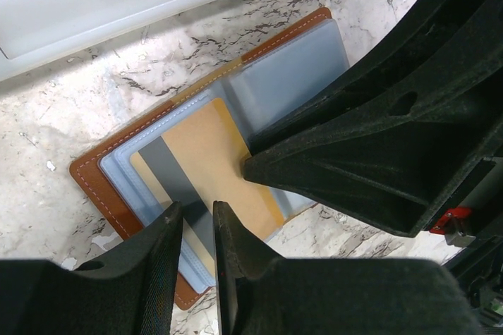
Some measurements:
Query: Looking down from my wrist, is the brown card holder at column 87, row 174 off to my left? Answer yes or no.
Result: Yes
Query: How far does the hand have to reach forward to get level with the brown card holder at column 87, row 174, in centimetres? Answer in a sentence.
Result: The gripper's remaining advance to be level with the brown card holder at column 87, row 174 is 0.5 centimetres.
